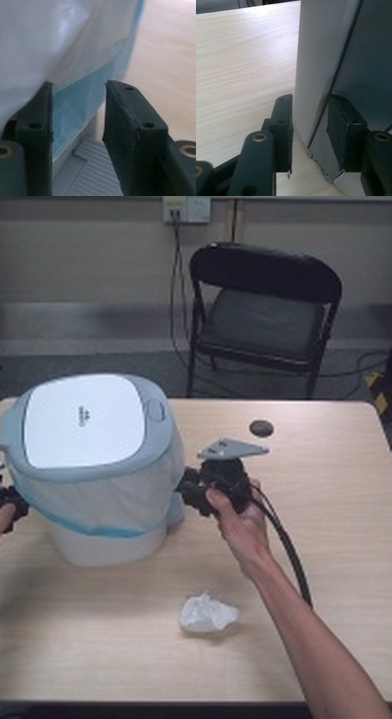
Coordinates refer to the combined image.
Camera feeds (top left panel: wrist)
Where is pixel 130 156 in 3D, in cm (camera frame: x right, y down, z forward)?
(0.9, 1.6, 8.3)

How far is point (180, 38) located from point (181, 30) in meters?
0.016

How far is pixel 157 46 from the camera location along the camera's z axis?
1.073ft

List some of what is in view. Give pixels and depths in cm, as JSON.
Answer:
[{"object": "grey pedal", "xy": [74, 188], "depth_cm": 21.3}]

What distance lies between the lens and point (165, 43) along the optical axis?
1.084 feet

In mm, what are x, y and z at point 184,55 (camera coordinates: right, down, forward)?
(87, -44, 316)

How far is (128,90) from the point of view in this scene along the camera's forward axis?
103mm

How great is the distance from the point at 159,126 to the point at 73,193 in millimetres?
148

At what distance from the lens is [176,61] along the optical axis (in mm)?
310

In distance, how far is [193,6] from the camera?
1.259 feet

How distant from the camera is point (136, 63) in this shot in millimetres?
307

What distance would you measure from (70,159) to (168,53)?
0.530 ft

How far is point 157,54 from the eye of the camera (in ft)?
1.040

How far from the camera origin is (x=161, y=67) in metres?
0.302
